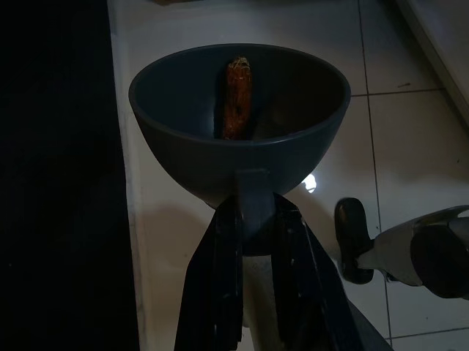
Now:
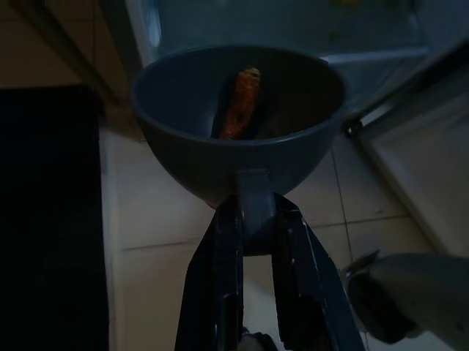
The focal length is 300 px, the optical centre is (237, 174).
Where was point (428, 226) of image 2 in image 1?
[459, 95]
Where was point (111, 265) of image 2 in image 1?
[126, 119]
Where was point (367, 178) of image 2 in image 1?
[396, 49]
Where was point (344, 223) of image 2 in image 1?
[367, 94]
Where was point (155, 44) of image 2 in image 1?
out of view
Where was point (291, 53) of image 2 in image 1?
moved
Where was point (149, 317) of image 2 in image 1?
[164, 170]
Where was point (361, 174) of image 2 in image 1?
[390, 44]
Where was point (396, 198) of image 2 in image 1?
[426, 71]
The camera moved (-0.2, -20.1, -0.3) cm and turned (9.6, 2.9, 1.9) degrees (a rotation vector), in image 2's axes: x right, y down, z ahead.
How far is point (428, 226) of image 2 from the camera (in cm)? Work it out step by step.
Same point in image 1: (459, 95)
Lens distortion: small
With the camera's turn undone = (459, 95) rotated by (-9.6, -2.9, -1.9) degrees = (428, 142)
Disparity in y = 142 - 226 = -84 px
Pixels from centre = 142 - 174 = -32 px
Depth = (focal length * move down - pixels from centre * move ahead) / disparity = (300 * (-20.1) - (-32) * (-0.3)) / (-84) = (-6030 - 9.6) / (-84) = -6039.6 / (-84) = 71.9 cm
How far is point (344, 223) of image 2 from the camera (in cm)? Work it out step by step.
Same point in image 1: (367, 94)
Lens distortion: small
With the camera's turn undone = (367, 94) rotated by (-9.6, -2.9, -1.9) degrees = (344, 143)
Disparity in y = 143 - 223 = -80 px
Pixels from centre = 143 - 174 = -31 px
Depth = (focal length * move down - pixels from centre * move ahead) / disparity = (300 * (-20.1) - (-31) * (-0.3)) / (-80) = (-6030 - 9.3) / (-80) = -6039.3 / (-80) = 75.5 cm
